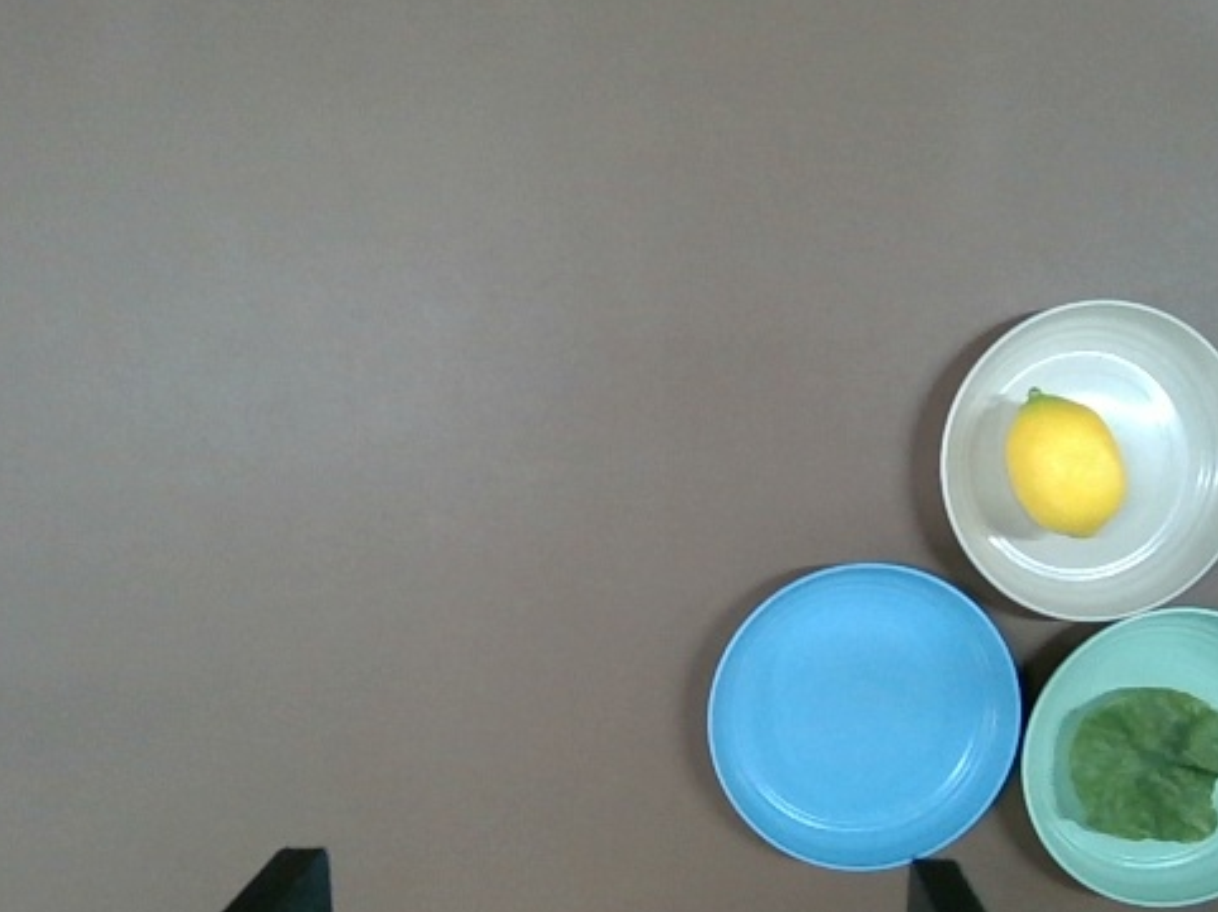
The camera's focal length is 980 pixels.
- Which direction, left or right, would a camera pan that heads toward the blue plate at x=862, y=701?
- Right.
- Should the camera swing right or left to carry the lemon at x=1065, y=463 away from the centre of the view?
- Left.
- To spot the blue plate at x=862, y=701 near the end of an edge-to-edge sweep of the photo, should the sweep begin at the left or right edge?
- Left.
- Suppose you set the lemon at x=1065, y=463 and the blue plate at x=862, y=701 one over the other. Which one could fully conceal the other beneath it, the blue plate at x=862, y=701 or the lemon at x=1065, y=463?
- The blue plate.
